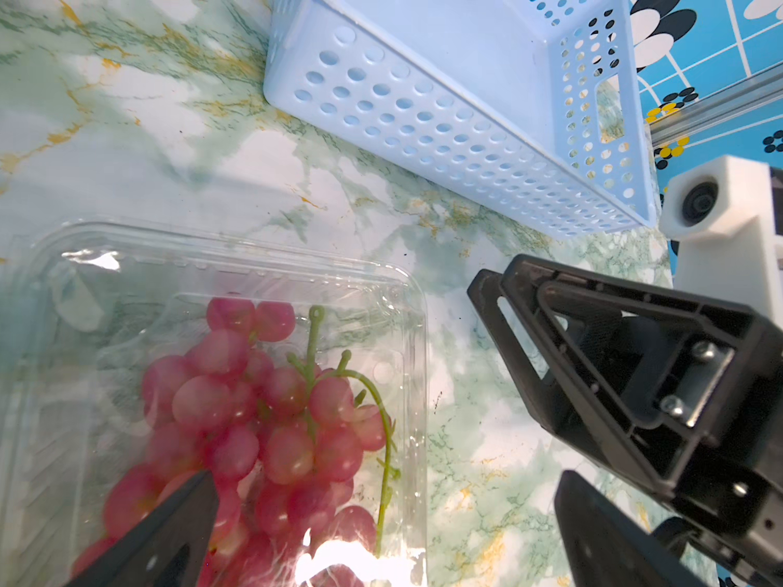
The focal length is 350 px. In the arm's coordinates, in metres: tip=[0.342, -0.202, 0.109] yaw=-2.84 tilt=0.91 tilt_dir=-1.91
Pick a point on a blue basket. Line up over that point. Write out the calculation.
Blue basket: at (494, 61)
Spot straight below the gripper: (258, 440)
Offset right in the picture ≈ 0.207 m
Offset up in the picture ≈ 0.311 m
Picture right, in the arm's axes = (cos(yaw), sin(yaw)) = (cos(-2.84), sin(-2.84)) = (-0.955, -0.297)
Picture up, in the arm's axes = (-sin(yaw), cos(yaw)) = (0.297, -0.955)
Move = offset right × picture right + offset up × picture up = 0.207 × (-0.955, -0.297) + 0.311 × (0.297, -0.955) = (-0.105, -0.358) m
Target = tip + move = (0.342, -0.202) + (-0.105, -0.358) = (0.237, -0.560) m
Length of the move = √((-0.105)² + (-0.358)²) = 0.373 m
Already lined up (within 0.02 m)? 0.373 ≥ 0.02, so no
